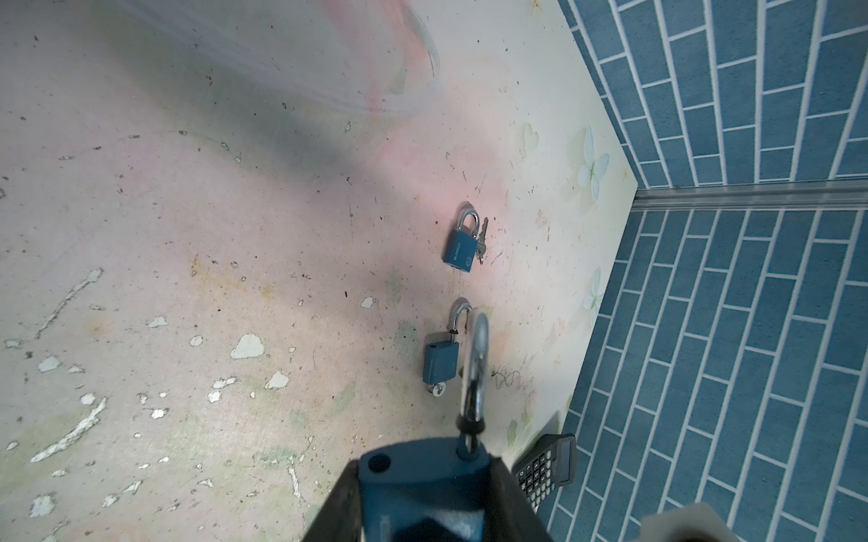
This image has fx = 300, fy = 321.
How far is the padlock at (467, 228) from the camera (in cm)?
33.0
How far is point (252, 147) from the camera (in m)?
0.203
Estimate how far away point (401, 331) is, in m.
0.311
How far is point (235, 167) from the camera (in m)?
0.199
